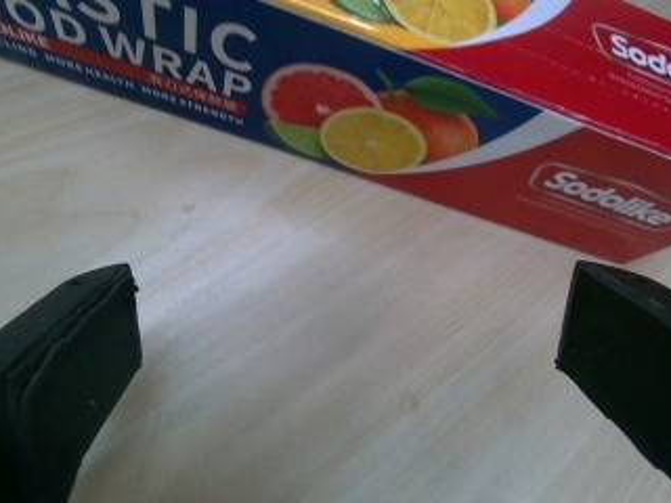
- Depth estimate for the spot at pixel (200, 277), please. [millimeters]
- around 125 millimetres
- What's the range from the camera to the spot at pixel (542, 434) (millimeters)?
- around 141 millimetres
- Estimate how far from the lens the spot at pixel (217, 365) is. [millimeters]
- around 119 millimetres
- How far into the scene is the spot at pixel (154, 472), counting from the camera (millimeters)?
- around 106 millimetres
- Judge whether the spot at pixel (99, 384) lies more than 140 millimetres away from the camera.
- no
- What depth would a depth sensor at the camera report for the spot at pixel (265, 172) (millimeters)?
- around 143 millimetres
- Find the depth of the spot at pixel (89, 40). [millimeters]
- around 118 millimetres
